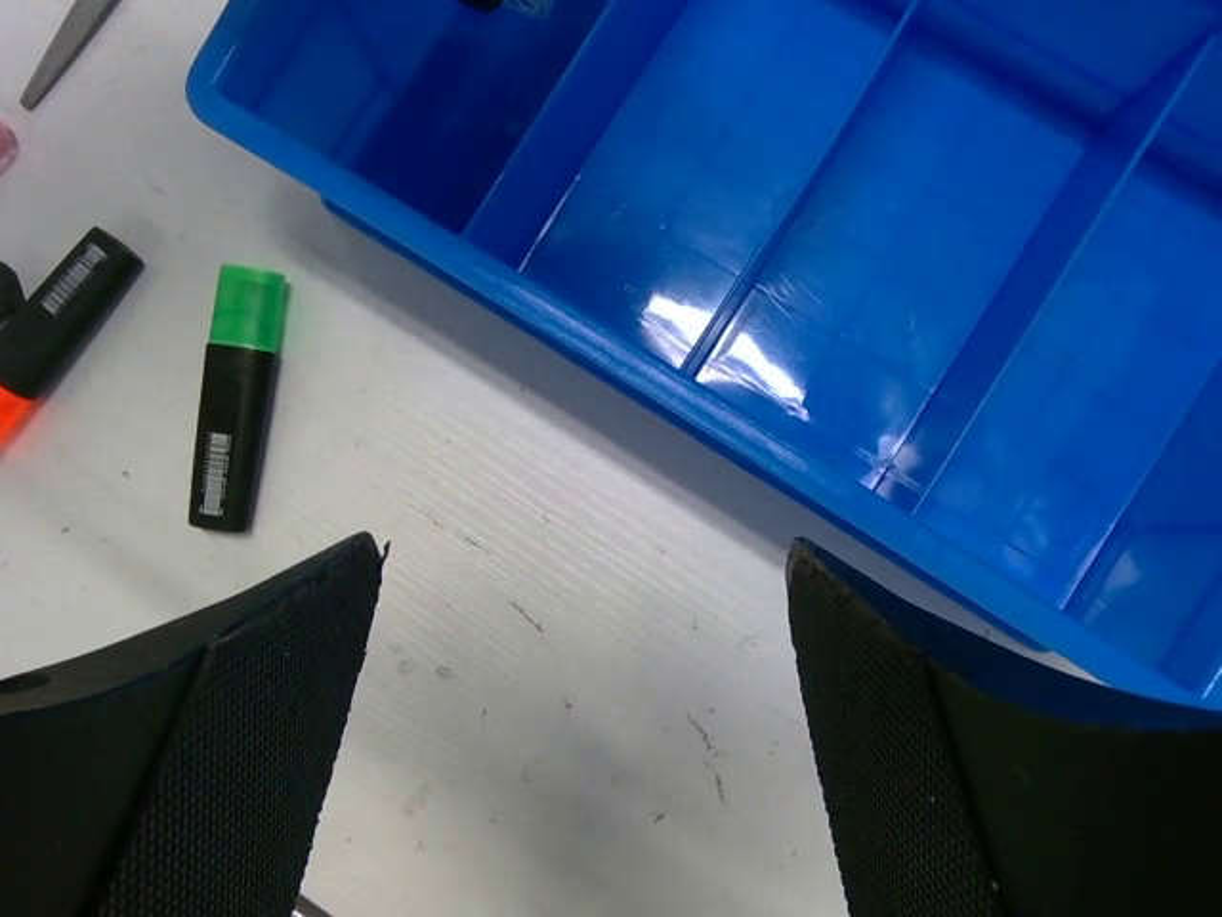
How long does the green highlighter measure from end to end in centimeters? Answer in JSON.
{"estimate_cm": 10.5}
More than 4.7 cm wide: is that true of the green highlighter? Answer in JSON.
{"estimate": false}
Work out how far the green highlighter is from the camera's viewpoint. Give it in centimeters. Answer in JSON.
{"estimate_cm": 29.2}
